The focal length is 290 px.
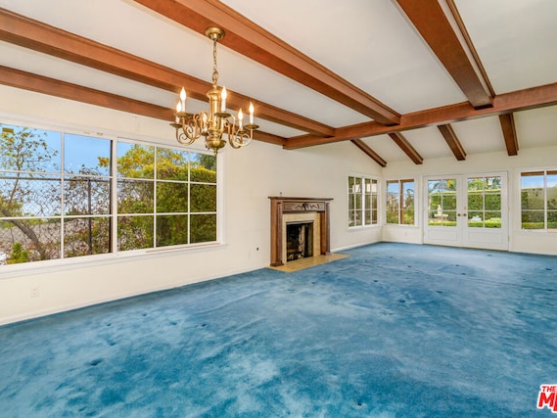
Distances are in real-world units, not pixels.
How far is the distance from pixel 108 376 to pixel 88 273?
180cm

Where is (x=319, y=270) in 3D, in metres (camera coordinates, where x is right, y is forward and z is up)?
(0.75, 5.31, -1.13)

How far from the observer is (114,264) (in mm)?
3625

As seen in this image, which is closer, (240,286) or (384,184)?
(240,286)

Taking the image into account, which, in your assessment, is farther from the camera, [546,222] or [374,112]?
[546,222]

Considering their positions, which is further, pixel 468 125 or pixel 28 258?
pixel 468 125

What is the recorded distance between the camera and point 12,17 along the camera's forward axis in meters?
2.07

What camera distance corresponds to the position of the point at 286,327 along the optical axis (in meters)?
2.88

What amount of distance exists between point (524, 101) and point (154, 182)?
203 inches

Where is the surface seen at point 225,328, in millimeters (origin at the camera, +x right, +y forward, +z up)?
(-530, 2845, -1189)

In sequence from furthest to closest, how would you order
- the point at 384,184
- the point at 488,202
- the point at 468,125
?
the point at 384,184 → the point at 488,202 → the point at 468,125

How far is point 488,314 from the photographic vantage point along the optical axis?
10.5 feet

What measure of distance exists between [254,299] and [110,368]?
6.08 feet

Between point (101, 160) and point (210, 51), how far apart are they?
2.11 m

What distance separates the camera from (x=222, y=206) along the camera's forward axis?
4882 millimetres

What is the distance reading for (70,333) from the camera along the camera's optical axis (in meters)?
2.69

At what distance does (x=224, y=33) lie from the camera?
2.17 meters

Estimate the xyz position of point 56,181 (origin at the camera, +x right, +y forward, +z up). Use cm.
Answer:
(-259, 328, 32)

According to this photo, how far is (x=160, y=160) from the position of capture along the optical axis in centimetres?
421

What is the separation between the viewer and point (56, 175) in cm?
327

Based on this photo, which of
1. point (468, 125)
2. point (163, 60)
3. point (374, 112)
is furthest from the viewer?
point (468, 125)

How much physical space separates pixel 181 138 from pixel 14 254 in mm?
2382

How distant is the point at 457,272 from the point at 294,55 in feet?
15.3
